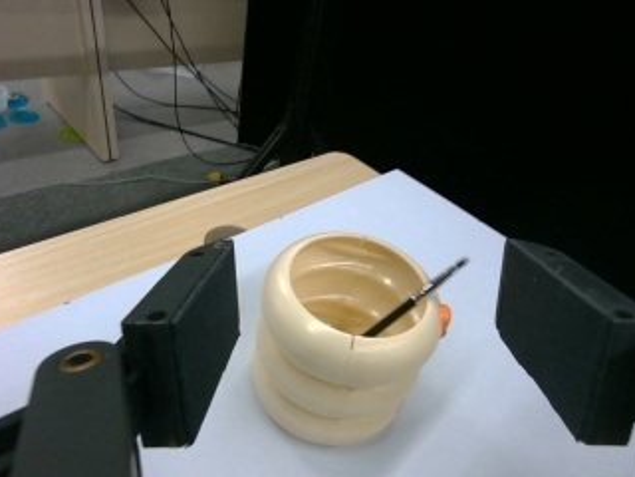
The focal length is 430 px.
The Euclidean distance from the thin black stick at 411,299 to pixel 630,404 measures 17 cm.
Pixel 131,62 and the holder at 346,336 sit about 163 cm from each other.
In this photo, of the thin black stick at 411,299 and the holder at 346,336, the one closer to the camera is the holder.
Between pixel 131,62 and pixel 60,116, the one closer to the camera is pixel 131,62.
